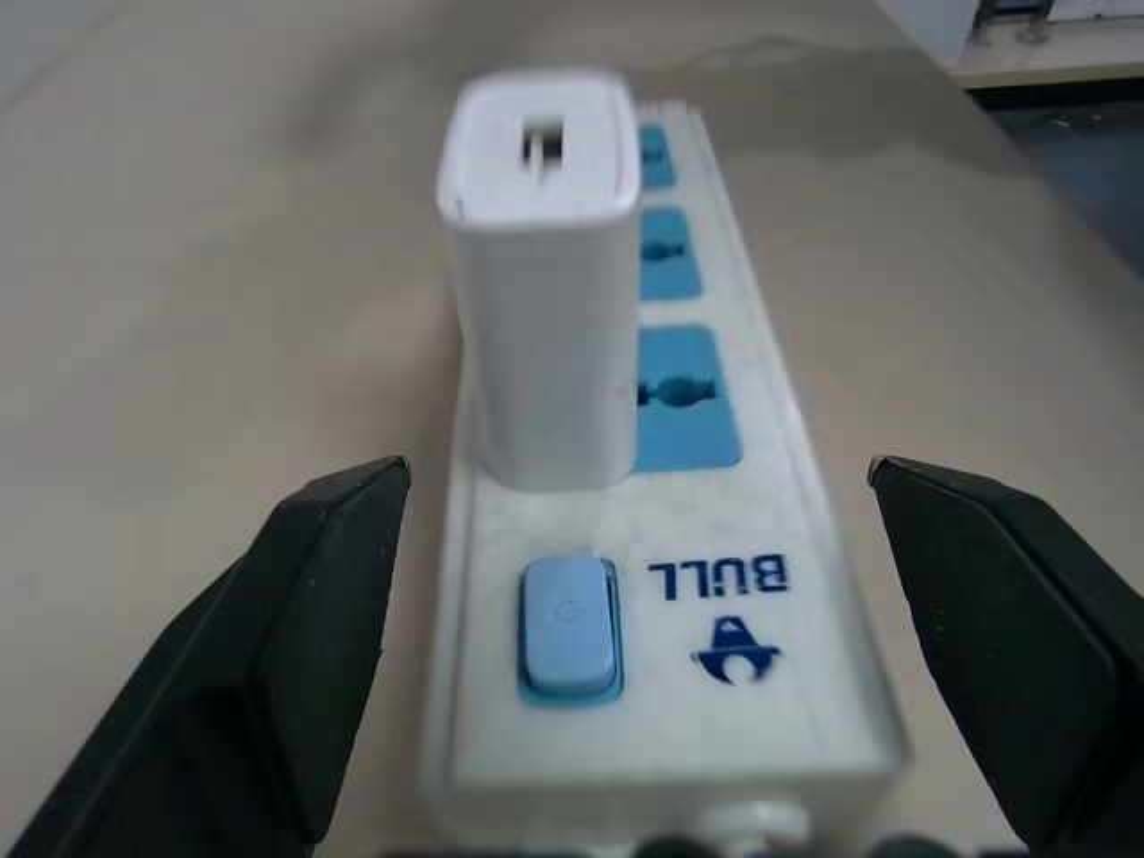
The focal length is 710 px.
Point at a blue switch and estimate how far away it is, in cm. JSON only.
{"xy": [567, 617], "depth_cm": 8.8}
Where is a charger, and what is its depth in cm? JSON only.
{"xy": [537, 286], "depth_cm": 8.3}
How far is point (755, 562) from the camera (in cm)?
9.7
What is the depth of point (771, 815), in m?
0.081
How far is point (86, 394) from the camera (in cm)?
17.2
